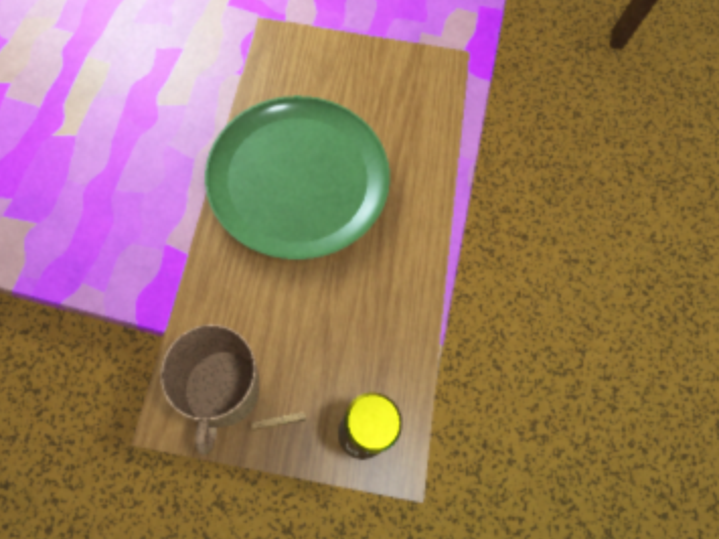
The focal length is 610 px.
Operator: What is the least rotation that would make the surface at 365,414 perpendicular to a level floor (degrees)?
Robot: ~89 deg
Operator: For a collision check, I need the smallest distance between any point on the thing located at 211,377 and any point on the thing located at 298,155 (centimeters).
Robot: ~11.9 centimetres
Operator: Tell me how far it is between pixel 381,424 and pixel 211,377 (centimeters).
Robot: ~22.9 centimetres
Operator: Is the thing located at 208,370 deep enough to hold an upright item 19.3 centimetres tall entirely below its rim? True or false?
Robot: false
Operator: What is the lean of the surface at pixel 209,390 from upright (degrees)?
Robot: ~90 deg
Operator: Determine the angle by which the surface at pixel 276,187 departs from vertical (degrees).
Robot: ~90 deg
